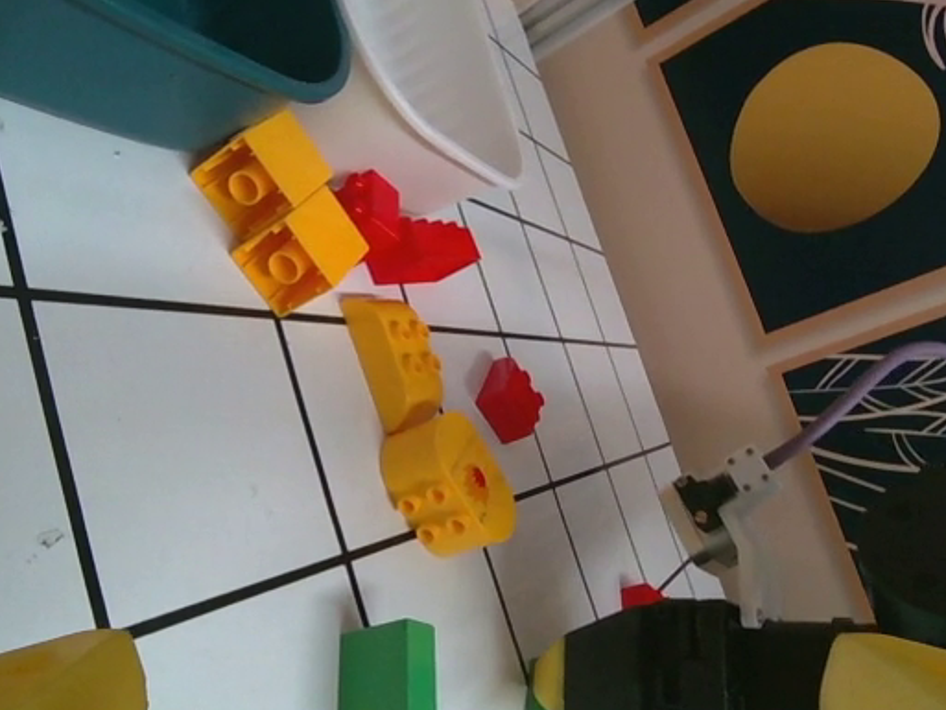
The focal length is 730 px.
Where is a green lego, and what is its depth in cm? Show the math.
Pixel: (388, 703)
Edge pixels: (340, 691), (436, 691)
Apparent span = 436 - 340 = 96 px
Real span ~ 3.4 cm
Distance = focal length * real span / apparent span = 730 * 3.4 / 96 = 25.9 cm
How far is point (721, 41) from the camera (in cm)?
73.2
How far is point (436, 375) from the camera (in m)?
0.341
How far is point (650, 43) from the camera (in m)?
0.767
